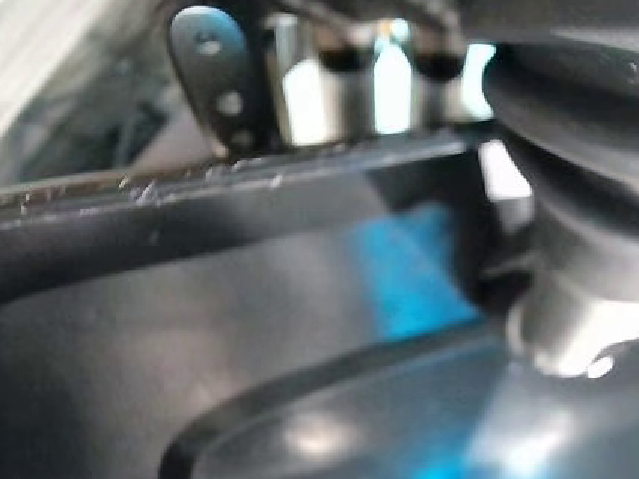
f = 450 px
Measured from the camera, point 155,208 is 0.085 m away.
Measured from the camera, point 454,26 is 0.078 m away.
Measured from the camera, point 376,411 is 0.110 m away.
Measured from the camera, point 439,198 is 0.098 m away.
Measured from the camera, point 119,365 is 0.102 m away.
